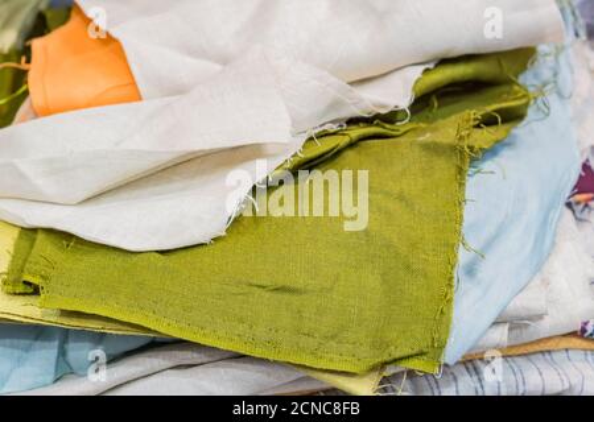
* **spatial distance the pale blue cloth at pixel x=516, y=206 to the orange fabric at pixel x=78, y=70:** 0.356 m
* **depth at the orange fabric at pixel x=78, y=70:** 0.913 m
